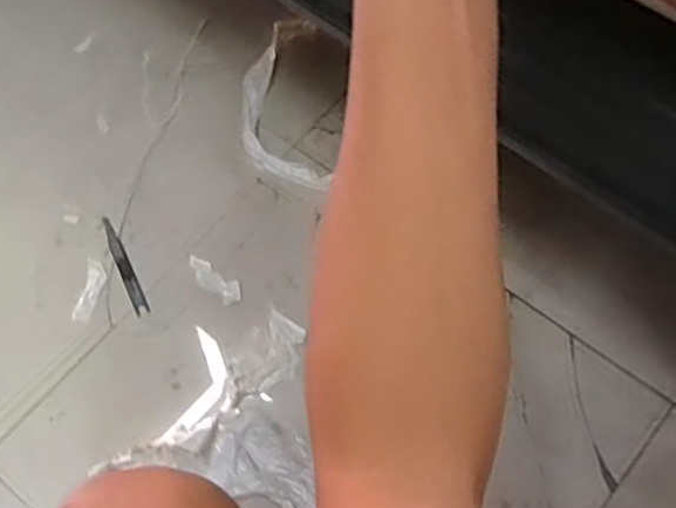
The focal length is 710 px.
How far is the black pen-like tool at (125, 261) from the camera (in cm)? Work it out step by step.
Edge pixels: (103, 216), (143, 313)
Actual size across the view ~ 14.2 cm
Size in pixels = sqrt((143 - 103)**2 + (313 - 216)**2) = 105 px
Distance = focal length * actual size / size in pixels = 710 * 14.2 / 105 = 96.0 cm
